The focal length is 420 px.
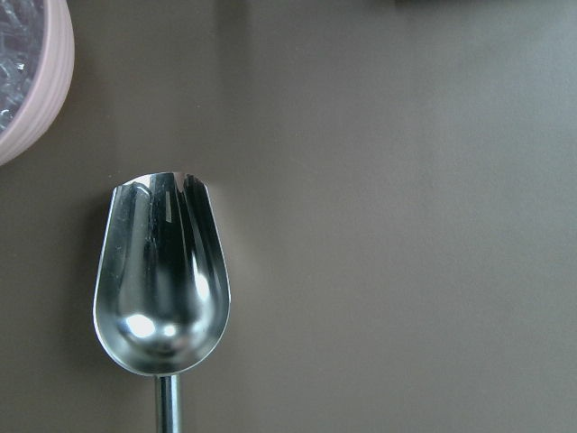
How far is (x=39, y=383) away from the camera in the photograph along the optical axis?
1.122ft

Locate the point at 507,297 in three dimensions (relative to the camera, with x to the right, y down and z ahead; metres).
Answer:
(0.183, 0.069, 0.351)

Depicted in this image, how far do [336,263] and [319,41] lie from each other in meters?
0.181

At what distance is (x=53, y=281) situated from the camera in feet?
1.109

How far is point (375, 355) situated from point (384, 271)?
0.234ft

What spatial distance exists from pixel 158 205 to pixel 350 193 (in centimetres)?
15.2

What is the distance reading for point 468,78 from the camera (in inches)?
13.39

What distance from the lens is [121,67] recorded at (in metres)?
0.331

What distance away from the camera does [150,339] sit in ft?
1.023

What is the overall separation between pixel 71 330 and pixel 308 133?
0.825 feet

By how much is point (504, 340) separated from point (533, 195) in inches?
4.91

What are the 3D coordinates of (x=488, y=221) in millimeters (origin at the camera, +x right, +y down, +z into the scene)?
(165, 5, 347)

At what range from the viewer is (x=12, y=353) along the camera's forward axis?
0.340m

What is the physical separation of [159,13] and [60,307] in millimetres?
249

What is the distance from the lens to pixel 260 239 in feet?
1.120

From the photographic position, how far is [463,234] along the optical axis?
34.7 cm

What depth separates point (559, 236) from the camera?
1.146 ft

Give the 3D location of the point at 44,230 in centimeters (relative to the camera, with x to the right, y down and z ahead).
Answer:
(-19.8, 1.2, 33.6)

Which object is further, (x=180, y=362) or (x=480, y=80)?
(x=480, y=80)

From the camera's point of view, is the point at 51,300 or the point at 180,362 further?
the point at 51,300
